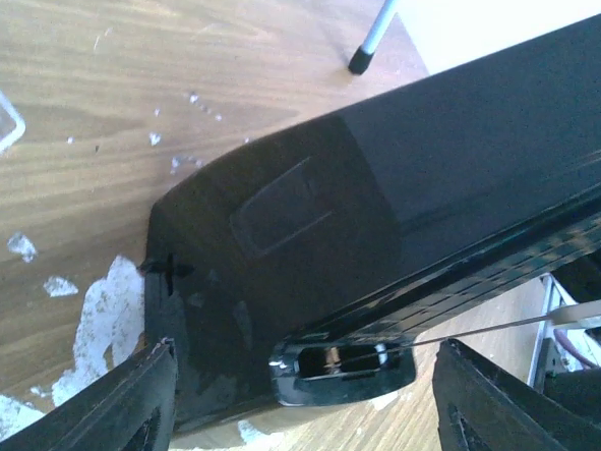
which nearer the spot at x=456, y=205 vs the spot at x=144, y=61 - The spot at x=456, y=205.
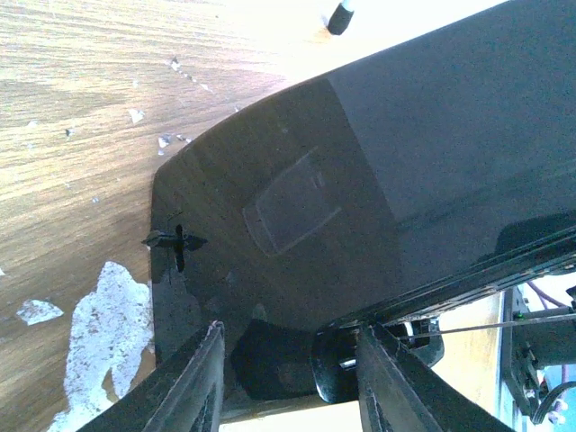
which nearer the spot at x=371, y=300 vs the spot at x=110, y=85 - The spot at x=371, y=300.
